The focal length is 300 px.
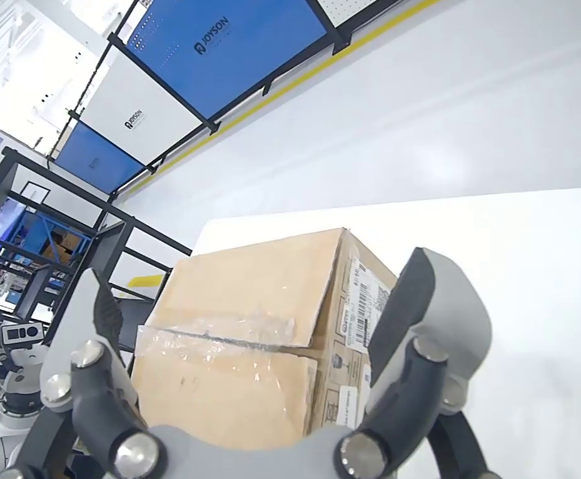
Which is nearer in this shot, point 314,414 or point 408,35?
point 314,414

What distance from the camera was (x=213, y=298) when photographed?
349 millimetres

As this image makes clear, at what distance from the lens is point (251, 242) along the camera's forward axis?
65.9 centimetres

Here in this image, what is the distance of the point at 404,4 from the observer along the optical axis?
1878mm

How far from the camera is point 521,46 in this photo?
119.2 centimetres

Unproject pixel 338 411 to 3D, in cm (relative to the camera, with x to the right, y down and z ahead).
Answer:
(4.0, 15.1, 26.5)

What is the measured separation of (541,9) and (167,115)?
292.2 cm

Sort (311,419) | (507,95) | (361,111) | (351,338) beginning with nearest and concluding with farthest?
(311,419)
(351,338)
(507,95)
(361,111)

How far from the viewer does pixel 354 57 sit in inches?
77.01

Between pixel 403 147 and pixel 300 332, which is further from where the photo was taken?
pixel 403 147

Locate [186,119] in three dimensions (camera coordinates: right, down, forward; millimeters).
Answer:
(-1074, -1191, 2958)

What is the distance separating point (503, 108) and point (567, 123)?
0.227 meters

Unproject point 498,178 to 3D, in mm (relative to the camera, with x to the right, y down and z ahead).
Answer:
(668, -189, 1007)

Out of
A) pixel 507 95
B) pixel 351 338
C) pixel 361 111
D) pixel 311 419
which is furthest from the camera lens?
pixel 361 111

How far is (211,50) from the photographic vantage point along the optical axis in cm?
233.2

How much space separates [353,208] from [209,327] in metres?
0.305

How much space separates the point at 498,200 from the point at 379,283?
0.184 metres

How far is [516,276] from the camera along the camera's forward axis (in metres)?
0.327

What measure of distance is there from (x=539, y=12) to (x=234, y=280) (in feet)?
5.558

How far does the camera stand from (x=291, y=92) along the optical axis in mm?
2315

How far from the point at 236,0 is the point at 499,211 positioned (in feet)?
7.718

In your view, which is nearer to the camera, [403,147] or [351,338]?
[351,338]

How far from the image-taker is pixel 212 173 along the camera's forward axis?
8.273 ft
